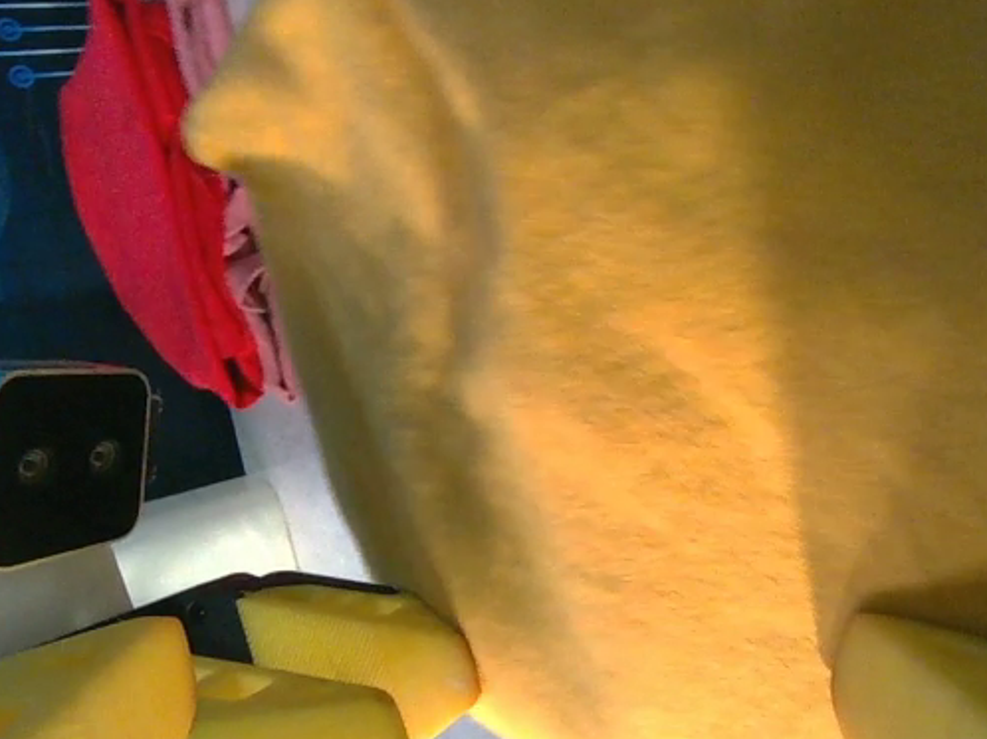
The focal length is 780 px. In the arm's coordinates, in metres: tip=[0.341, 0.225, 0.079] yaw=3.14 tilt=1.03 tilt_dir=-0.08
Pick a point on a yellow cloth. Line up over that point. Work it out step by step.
Yellow cloth: at (698, 212)
Spot straight below the gripper: (722, 563)
Error right in the picture ≈ -0.007 m
Error up in the picture ≈ 0.049 m
Picture right, in the arm's axes = (cos(yaw), sin(yaw)) = (cos(3.14), sin(3.14)) = (-1.000, 0.002)
Picture up, in the arm's axes = (-sin(yaw), cos(yaw)) = (-0.002, -1.000)
Move = error right * picture right + error up * picture up = -0.007 * (-1.000, 0.002) + 0.049 * (-0.002, -1.000) = (0.007, -0.049) m
New position = tip + move = (0.341, 0.225) + (0.007, -0.049) = (0.348, 0.176) m
Length of the move = sqrt(0.007^2 + (-0.049)^2) = 0.049 m
Lined up before moving (within 0.02 m)? 0.049 >= 0.02, so no
